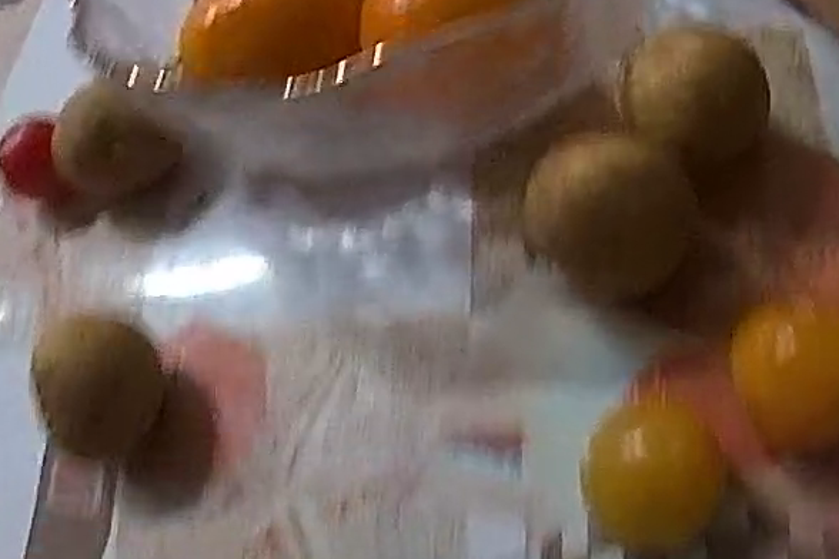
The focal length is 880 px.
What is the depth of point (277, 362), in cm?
15.2
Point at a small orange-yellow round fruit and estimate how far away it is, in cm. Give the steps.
Pixel: (804, 364)
Opposite edges: (804, 303), (804, 452)
Span in the image = 452 − 303 = 149 px
Physical span ≈ 2.2 cm
Depth = focal length × physical span / span in the image = 880 × 2.2 / 149 = 13.0 cm
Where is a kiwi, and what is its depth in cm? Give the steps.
Pixel: (605, 203)
Opposite edges: (546, 155), (676, 268)
Span in the image = √((676 − 546)² + (268 − 155)²) = 172 px
Physical span ≈ 2.7 cm
Depth = focal length × physical span / span in the image = 880 × 2.7 / 172 = 13.8 cm
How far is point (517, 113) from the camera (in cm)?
14.0
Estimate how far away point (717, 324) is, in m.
0.142
